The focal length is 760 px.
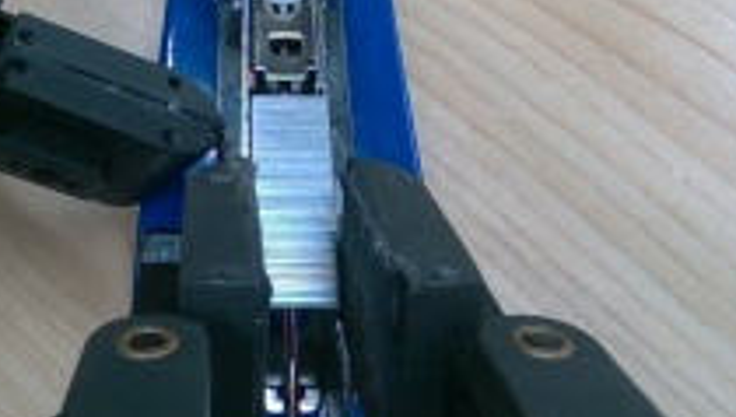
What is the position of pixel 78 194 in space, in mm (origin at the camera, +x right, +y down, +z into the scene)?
(-50, -2, 125)

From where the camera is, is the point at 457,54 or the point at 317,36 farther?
the point at 457,54

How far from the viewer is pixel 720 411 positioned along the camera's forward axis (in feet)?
0.510

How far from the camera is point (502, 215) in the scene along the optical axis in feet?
0.542

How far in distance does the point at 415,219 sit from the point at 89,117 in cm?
5.9

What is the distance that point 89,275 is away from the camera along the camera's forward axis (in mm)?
148

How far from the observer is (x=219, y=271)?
71 millimetres

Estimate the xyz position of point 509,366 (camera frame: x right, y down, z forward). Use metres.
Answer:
(0.012, 0.013, 0.069)

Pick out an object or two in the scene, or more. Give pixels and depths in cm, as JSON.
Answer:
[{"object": "stapler", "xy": [278, 29], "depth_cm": 12.8}]

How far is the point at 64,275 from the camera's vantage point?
0.147 m

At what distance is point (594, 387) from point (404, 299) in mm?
18

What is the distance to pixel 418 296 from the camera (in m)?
0.073

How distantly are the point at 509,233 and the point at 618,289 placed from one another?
23 millimetres

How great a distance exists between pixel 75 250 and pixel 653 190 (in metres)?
0.122

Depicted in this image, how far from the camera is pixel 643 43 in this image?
18.7 cm

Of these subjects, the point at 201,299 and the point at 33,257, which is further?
the point at 33,257

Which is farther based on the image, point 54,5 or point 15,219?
point 54,5

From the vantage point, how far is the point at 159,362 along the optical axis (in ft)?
0.210
